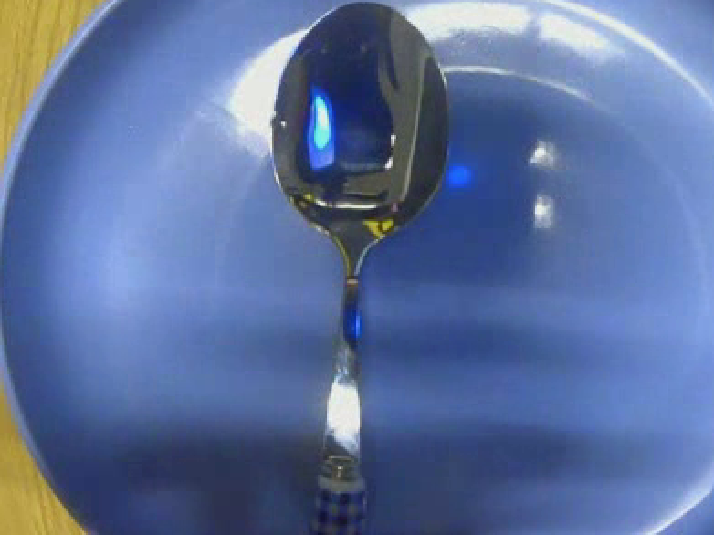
**Question:** How far from the camera would you say the spot at pixel (143, 534) is?
**Answer:** About 0.127m

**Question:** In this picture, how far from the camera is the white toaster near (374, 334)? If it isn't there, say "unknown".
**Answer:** unknown

**Question:** the plate near (623, 411) further than 0.1m from cam
If it isn't there, say "unknown".
**Answer:** Yes

